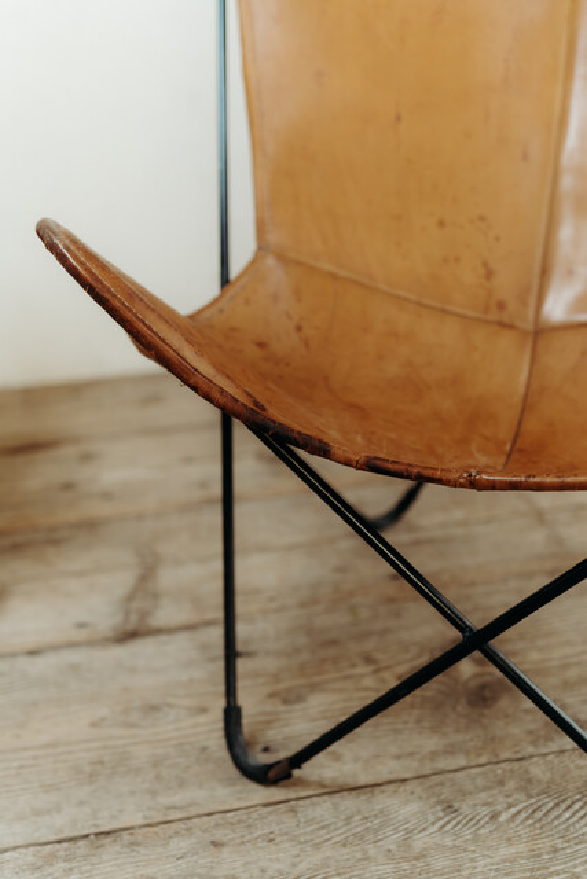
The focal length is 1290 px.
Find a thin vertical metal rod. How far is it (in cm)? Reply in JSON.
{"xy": [230, 569], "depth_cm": 119.6}
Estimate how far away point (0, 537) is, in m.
1.49
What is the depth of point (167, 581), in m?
1.43
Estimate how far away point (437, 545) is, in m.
1.48
